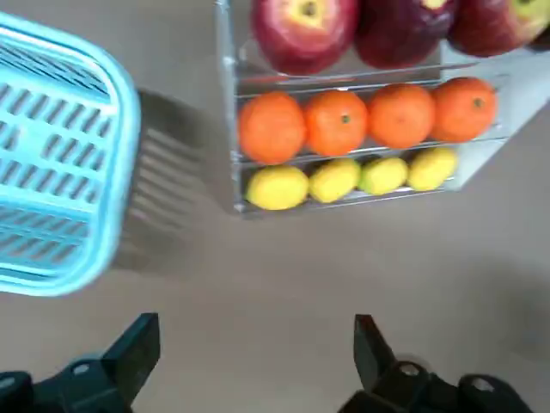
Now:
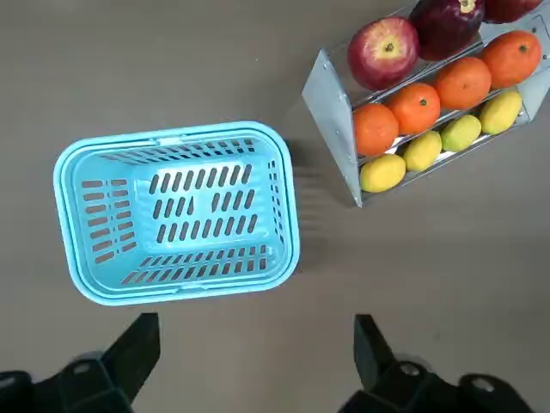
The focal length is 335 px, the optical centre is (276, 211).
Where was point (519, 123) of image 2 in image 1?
[446, 188]
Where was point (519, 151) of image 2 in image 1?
[434, 218]
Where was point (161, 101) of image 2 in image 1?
out of view
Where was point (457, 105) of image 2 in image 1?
[386, 140]
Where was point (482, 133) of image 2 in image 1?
[405, 185]
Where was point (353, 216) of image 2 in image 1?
[228, 225]
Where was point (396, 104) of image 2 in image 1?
[312, 108]
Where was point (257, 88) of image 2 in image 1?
[160, 16]
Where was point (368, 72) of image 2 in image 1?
[269, 35]
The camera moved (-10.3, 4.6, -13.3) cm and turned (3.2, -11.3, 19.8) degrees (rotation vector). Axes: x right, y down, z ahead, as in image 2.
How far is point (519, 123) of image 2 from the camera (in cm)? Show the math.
In image 1: (446, 188)
Lens distortion: small
Without the rotation = (446, 188) rotated by (-3.2, 11.3, -19.8) degrees = (519, 129)
Shift in y = 129 - 123 = 6 px, too small to triangulate
Estimated depth ≈ 61.9 cm
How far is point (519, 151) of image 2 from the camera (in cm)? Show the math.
In image 1: (434, 218)
Lens distortion: small
Without the rotation = (434, 218) rotated by (-3.2, 11.3, -19.8) degrees = (518, 166)
Shift in y = 166 - 151 = 15 px
Pixels from centre = 166 - 211 = -45 px
Depth = (focal length * move down - pixels from centre * move ahead) / shift = (335 * 4.6 - (-45) * (-13.3)) / 15 = (1541 - 598.5) / 15 = 942.5 / 15 = 62.8 cm
